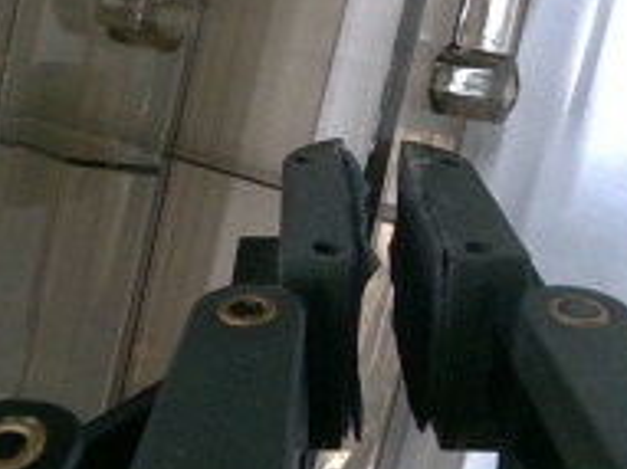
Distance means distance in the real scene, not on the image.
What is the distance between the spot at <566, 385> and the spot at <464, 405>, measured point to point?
Close to 2.2 cm.

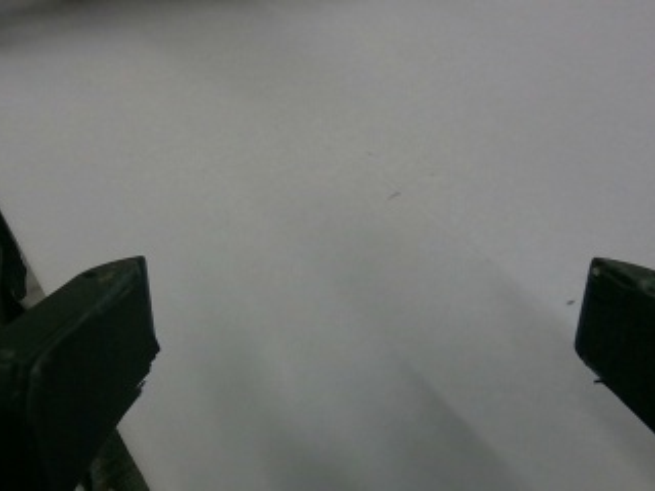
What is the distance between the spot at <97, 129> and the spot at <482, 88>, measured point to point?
Close to 18.3 cm.

